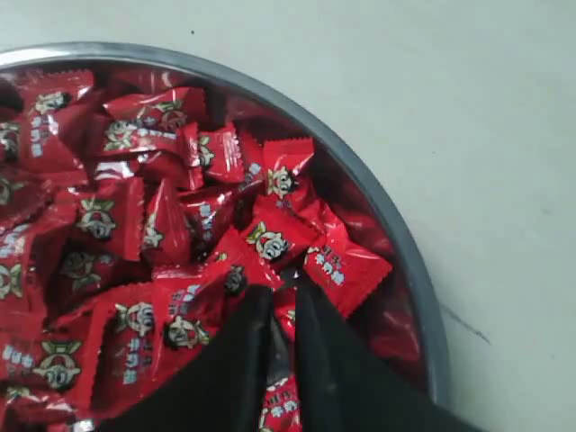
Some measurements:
**length the red candy at [166, 234] please
Answer in m. Reply in plain English.**
Somewhere around 0.030 metres.

**Find the true width of the red candy at [166, 234]. Answer in m. Reply in plain English.**
My estimate is 0.014 metres.

